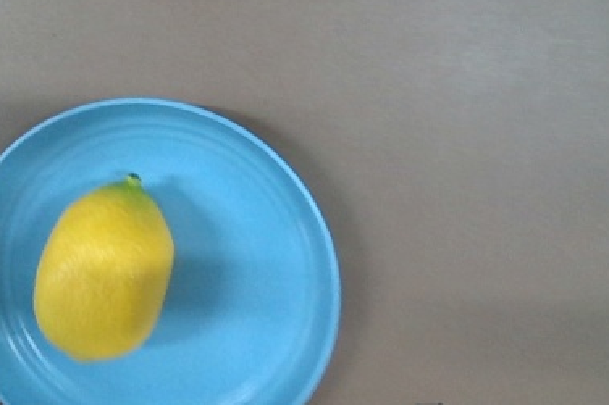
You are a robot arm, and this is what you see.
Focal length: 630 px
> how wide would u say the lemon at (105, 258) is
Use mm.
60
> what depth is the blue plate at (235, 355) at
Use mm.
334
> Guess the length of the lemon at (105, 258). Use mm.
89
